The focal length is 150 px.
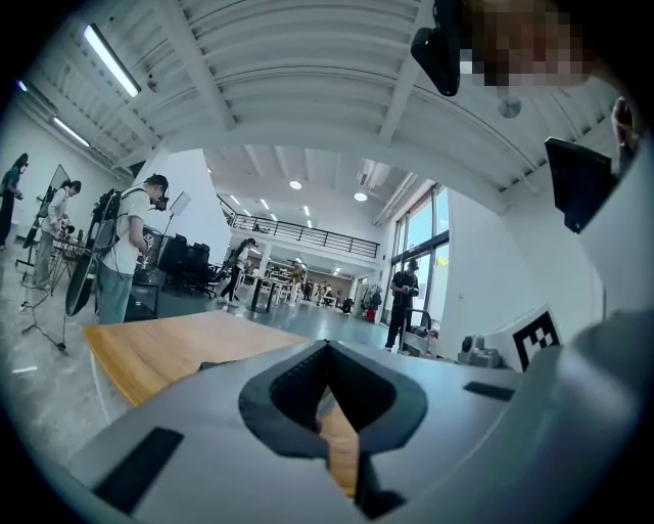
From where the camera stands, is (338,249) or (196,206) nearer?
(196,206)

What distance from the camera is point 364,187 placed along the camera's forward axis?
6295 millimetres

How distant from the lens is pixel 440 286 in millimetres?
3083

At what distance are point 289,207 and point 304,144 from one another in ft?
20.15

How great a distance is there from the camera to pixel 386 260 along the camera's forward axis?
5.95m

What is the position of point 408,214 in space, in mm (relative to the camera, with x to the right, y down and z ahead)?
(3240, -1927, 5459)

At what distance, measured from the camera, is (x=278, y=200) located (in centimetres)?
715.7

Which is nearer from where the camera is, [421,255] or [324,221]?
[421,255]

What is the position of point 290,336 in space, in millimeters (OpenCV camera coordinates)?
(-263, 549, 1080)

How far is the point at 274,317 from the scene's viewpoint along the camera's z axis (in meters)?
3.27

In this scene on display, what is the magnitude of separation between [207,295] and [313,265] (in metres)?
4.79

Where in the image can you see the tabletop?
[164, 347]

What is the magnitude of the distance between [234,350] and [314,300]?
644.3 centimetres

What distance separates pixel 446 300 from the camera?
7.956 feet

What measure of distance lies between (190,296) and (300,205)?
19.576 feet

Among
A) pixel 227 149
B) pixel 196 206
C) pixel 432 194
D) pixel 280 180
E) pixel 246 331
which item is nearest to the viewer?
pixel 246 331

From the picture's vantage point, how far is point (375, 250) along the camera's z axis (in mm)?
6767

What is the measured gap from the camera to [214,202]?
13.096 ft
